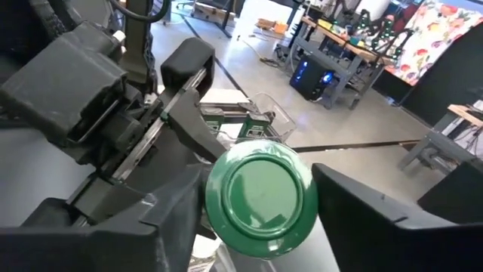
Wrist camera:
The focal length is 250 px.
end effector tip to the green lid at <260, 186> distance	16 mm
